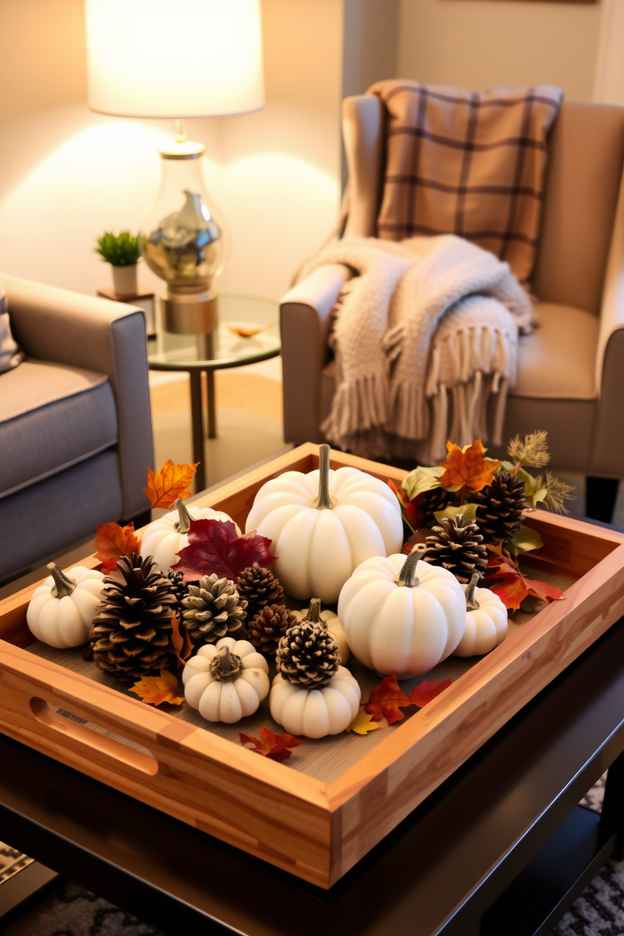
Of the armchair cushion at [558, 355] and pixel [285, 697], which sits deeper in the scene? The armchair cushion at [558, 355]
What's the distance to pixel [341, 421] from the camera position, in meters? 3.040 m
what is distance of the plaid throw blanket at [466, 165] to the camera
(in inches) 135.0 in
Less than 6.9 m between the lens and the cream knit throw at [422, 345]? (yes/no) Yes
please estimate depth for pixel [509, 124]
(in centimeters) 336.4 cm
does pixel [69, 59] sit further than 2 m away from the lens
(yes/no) Yes
